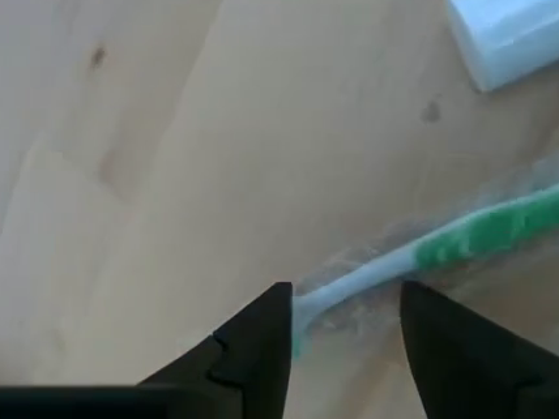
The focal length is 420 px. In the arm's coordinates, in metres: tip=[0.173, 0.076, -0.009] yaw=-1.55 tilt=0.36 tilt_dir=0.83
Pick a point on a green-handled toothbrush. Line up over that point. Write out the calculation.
Green-handled toothbrush: at (511, 217)
Spot straight below the gripper: (345, 293)
Gap right in the picture ≈ 0.039 m
Gap up in the picture ≈ 0.021 m
Picture right, in the arm's axes = (cos(yaw), sin(yaw)) = (cos(-1.55), sin(-1.55)) = (0.021, -1.000)
Picture up, in the arm's axes = (-sin(yaw), cos(yaw)) = (1.000, 0.021)
Move = gap right × picture right + gap up × picture up = 0.039 × (0.021, -1.000) + 0.021 × (1.000, 0.021) = (0.022, -0.039) m
New position = tip + move = (0.173, 0.076) + (0.022, -0.039) = (0.195, 0.037) m
Length of the move = √(0.022² + (-0.039)²) = 0.045 m
Lined up before moving (within 0.02 m)? 0.045 ≥ 0.02, so no
